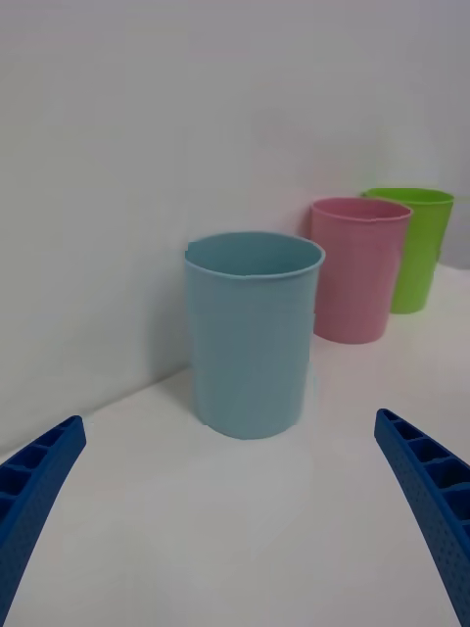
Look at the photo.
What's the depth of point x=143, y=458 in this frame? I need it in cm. Depth: 46.5cm.
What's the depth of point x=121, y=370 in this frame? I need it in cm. Depth: 54.5cm.
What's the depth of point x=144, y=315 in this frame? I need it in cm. Depth: 54.0cm.
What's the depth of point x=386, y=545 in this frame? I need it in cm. Depth: 36.1cm.
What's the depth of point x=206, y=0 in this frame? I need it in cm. Depth: 45.6cm.
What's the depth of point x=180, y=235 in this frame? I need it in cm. Depth: 53.5cm.
